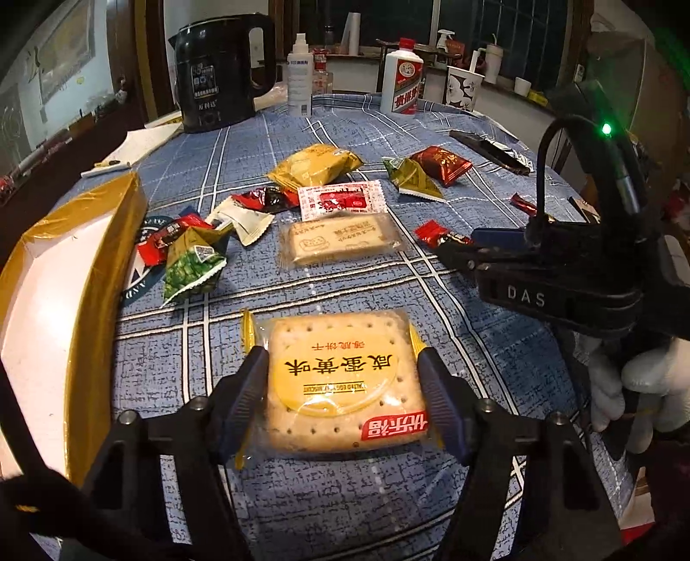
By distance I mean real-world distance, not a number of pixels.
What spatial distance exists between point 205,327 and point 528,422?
0.17 metres

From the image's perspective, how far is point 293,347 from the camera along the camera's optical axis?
0.12 meters

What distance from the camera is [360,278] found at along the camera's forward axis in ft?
0.57

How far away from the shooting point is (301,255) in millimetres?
174

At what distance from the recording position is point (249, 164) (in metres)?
0.28

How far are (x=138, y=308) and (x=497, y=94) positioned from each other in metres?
1.75

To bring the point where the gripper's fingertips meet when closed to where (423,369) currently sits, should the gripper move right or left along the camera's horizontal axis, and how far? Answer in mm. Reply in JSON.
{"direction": "right", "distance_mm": 35}

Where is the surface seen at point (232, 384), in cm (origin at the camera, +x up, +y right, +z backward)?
(-3.6, -3.9, -8.5)

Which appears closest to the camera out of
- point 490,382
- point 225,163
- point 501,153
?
point 490,382

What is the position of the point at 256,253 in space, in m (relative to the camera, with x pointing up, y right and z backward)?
(0.023, -0.061, -0.184)

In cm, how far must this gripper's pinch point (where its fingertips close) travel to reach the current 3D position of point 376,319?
2.5

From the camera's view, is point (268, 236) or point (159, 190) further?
point (159, 190)

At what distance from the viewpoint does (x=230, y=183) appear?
25.2 centimetres

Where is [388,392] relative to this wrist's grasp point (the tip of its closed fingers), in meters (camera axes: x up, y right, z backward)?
(-0.011, 0.020, 0.026)

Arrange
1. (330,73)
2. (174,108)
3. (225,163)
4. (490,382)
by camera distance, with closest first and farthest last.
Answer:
(490,382), (225,163), (330,73), (174,108)

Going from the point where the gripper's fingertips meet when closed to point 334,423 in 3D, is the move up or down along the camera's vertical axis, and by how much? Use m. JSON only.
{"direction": "down", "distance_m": 0.021}

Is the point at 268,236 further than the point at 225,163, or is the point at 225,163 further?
the point at 225,163

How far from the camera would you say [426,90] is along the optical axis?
3.669 ft

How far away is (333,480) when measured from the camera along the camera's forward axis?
9.5cm

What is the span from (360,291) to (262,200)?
0.11 metres

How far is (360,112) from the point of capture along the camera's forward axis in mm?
460

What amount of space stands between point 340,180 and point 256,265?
13.4cm

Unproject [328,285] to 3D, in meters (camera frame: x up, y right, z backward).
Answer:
(-0.001, -0.009, -0.167)

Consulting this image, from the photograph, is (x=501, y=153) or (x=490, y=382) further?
(x=501, y=153)

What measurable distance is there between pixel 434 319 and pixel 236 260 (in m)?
0.14

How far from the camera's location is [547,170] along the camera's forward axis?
1.428 feet

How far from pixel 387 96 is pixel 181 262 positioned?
1.675ft
